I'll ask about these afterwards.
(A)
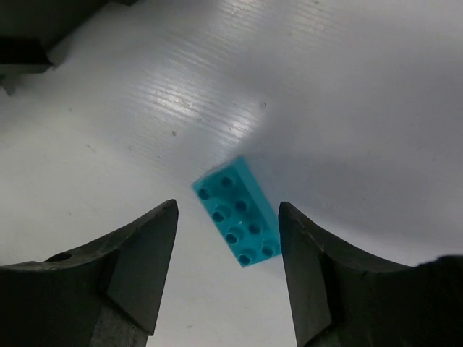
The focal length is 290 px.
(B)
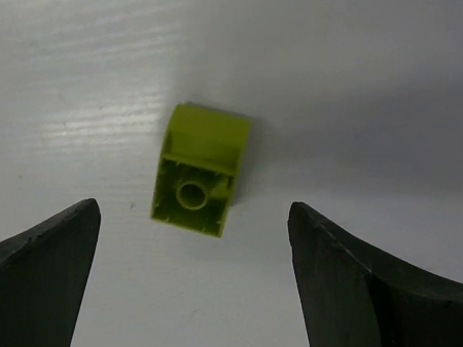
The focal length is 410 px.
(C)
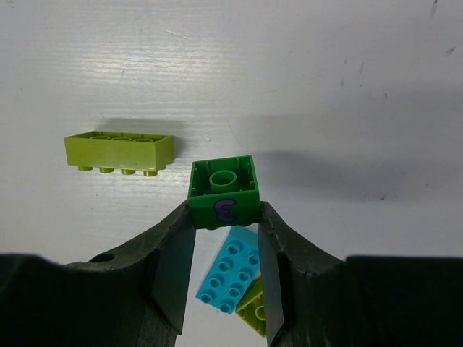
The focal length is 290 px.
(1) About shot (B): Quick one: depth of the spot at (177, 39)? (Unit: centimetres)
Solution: 16.0 cm.
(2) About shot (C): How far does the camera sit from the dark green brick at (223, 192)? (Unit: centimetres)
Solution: 13.6 cm.
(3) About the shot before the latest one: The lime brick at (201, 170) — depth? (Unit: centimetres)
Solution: 16.5 cm.
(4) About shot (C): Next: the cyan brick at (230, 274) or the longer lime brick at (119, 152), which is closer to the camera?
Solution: The longer lime brick.
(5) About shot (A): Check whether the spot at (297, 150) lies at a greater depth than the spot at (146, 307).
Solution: Yes.
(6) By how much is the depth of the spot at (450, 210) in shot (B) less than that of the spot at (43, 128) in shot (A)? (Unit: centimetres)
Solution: 4.8 cm.
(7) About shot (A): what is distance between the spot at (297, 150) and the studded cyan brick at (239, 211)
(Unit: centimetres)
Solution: 5.0 cm.
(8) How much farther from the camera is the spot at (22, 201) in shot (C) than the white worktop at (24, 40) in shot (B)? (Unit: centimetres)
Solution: 7.2 cm.
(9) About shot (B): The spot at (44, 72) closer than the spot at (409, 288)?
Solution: No.
